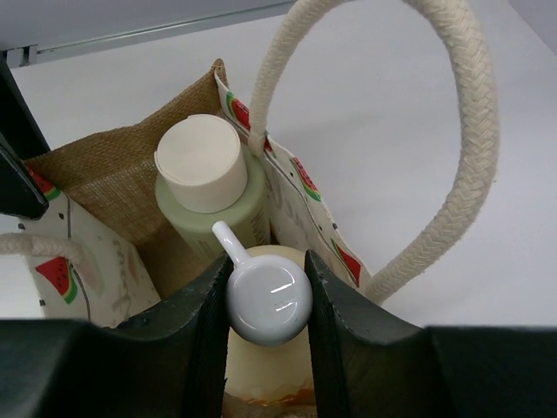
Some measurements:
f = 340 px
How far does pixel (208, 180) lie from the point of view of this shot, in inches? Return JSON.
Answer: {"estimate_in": 7.1}
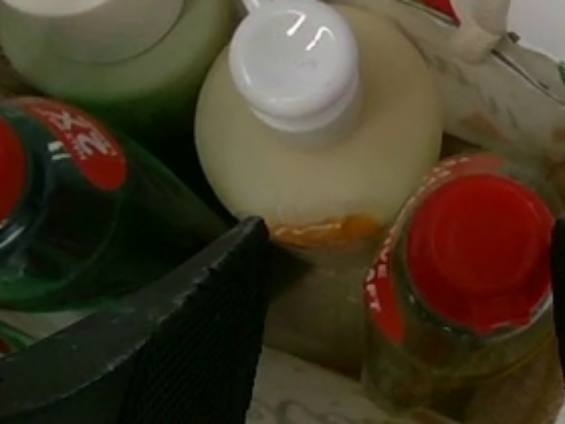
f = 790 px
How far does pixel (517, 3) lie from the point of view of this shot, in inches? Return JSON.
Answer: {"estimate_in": 13.8}
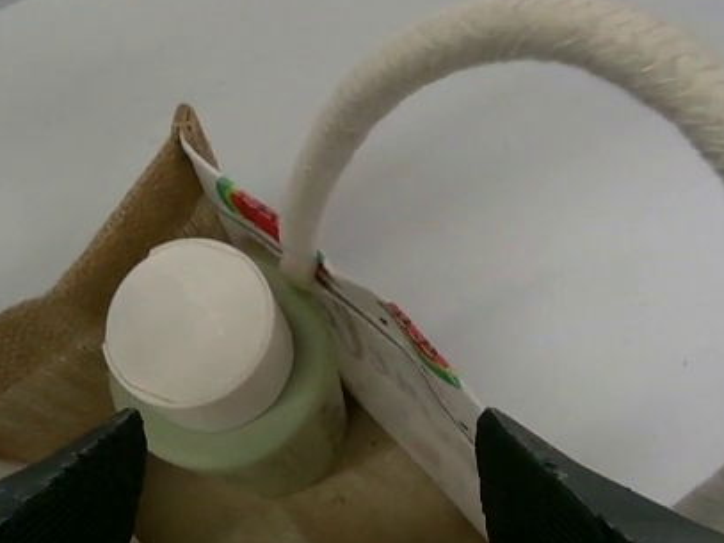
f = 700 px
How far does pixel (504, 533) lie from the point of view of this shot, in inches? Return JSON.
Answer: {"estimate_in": 4.9}
